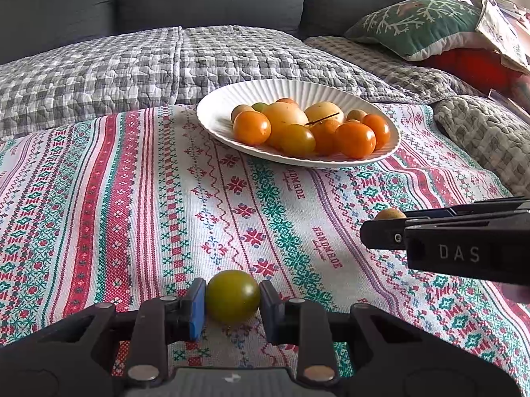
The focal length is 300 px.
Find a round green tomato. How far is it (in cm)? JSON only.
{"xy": [233, 294], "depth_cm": 13.6}
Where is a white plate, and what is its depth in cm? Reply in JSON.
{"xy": [215, 107], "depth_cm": 30.1}
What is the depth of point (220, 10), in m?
0.68
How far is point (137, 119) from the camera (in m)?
0.32
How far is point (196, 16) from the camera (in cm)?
68.9
